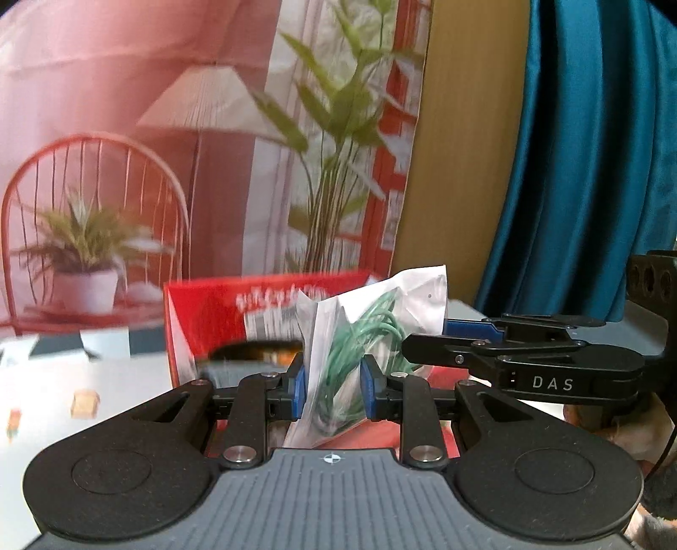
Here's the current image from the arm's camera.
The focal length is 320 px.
depth of point (470,428)
Answer in cm. Answer: approx. 7.3 cm
Estimate how far from the lens point (534,74) is. Answer in cm. Answer: approx. 56.2 cm
please estimate depth for point (464,174)
Answer in cm. Answer: approx. 72.7 cm
I'd like to know the distance between point (327,160) and point (371,45). Answer in cm. Answer: approx. 29.6 cm
